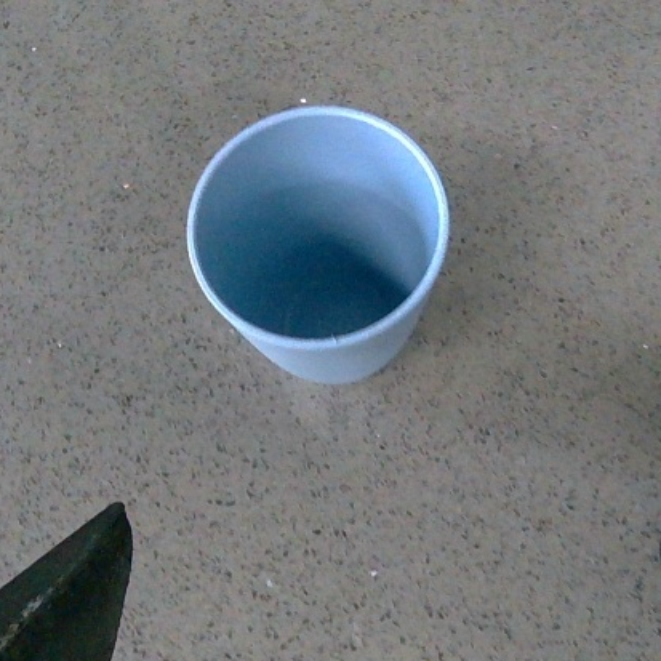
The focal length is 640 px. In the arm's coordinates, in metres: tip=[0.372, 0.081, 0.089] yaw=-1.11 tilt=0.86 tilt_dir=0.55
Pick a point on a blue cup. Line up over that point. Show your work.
Blue cup: pixel (317, 215)
Where the gripper would land: (385, 582)
Error right in the picture ≈ -0.024 m
Error up in the picture ≈ 0.131 m
Picture right, in the arm's axes = (cos(yaw), sin(yaw)) = (cos(-1.11), sin(-1.11)) = (0.445, -0.896)
Picture up, in the arm's axes = (-sin(yaw), cos(yaw)) = (0.896, 0.445)
Move = error right × picture right + error up × picture up = -0.024 × (0.445, -0.896) + 0.131 × (0.896, 0.445) = (0.107, 0.080) m
New position = tip + move = (0.372, 0.081) + (0.107, 0.080) = (0.479, 0.161) m
Length of the move = √(0.107² + 0.080²) = 0.134 m
Lined up before the move (within 0.02 m)? 0.134 ≥ 0.02, so no
